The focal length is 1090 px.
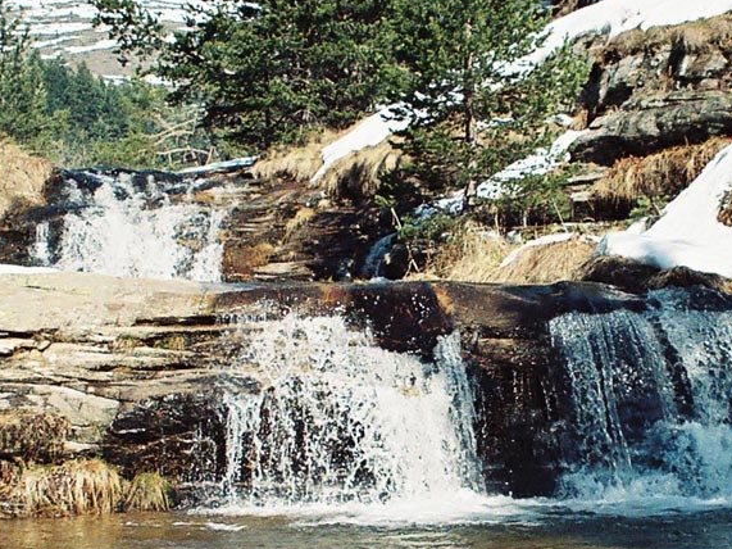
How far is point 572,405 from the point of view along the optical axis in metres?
11.0

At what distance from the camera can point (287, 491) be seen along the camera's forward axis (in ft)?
35.0

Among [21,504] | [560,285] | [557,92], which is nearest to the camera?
[21,504]

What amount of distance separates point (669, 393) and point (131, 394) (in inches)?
214

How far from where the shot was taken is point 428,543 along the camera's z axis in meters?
7.97

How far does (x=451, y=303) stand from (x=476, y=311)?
0.90 feet

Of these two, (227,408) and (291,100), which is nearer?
(227,408)

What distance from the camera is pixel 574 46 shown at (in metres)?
21.4

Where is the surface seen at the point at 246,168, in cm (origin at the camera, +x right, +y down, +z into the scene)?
(-243, -215, 2323)

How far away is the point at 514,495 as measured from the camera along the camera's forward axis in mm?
10652

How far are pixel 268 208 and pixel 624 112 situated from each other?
652cm

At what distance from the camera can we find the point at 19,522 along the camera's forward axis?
9.85 m

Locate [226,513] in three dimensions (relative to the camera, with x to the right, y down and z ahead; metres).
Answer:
(-1.27, 2.21, 10.01)

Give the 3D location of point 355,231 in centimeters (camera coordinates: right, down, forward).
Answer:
(-14, -71, 1912)

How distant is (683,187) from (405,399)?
7.83 metres

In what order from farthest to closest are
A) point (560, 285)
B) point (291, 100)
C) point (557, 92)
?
point (291, 100), point (557, 92), point (560, 285)

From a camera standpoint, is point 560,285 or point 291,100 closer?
point 560,285

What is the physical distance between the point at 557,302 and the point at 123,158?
41.7 m

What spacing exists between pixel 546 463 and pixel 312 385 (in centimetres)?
251

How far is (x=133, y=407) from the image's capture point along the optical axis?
35.4 feet

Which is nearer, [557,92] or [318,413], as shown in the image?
[318,413]

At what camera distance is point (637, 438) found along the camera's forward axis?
1090cm

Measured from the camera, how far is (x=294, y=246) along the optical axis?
18980mm
